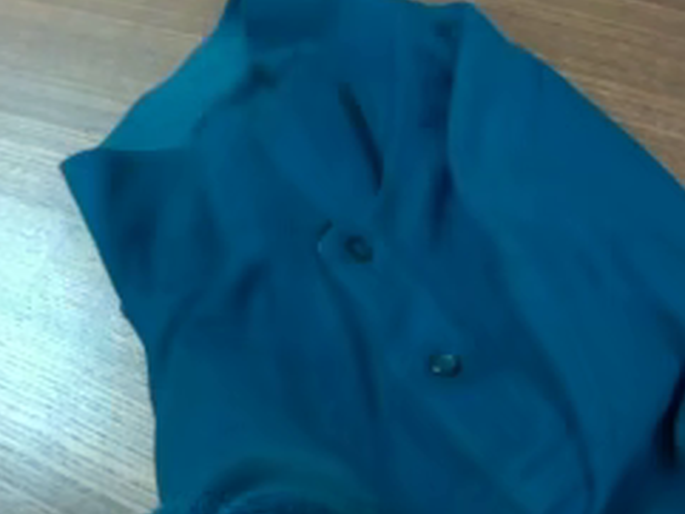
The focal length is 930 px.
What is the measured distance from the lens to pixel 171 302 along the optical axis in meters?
0.37

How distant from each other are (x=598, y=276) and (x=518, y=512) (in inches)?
3.50

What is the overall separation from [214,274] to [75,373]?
3.06 inches

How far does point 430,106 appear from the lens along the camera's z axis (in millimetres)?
398

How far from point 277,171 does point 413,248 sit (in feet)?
0.22

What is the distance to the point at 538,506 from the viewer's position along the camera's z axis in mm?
322

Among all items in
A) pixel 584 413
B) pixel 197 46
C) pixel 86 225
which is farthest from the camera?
pixel 197 46

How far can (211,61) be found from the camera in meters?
0.43

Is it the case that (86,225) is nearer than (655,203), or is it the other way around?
(655,203)

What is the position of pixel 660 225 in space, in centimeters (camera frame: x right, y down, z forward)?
(11.5, -1.1, 36.1)

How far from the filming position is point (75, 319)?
1.304ft

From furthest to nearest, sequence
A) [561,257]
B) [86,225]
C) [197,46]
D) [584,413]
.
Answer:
[197,46] > [86,225] > [561,257] > [584,413]

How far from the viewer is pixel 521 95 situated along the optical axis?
1.277 ft

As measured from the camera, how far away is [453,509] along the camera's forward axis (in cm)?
32.8

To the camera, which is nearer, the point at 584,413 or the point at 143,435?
the point at 584,413

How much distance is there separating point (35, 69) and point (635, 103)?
282mm

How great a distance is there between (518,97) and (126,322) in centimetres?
18.8

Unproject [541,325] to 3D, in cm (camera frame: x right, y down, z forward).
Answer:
(6.8, 2.4, 34.1)

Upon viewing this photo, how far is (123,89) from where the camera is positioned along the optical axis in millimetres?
444

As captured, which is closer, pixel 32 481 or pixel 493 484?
pixel 493 484

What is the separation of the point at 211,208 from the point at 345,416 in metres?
0.11

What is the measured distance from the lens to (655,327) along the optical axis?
1.110ft

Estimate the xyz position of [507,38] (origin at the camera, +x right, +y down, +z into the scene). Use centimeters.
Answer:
(6.7, -9.2, 40.5)
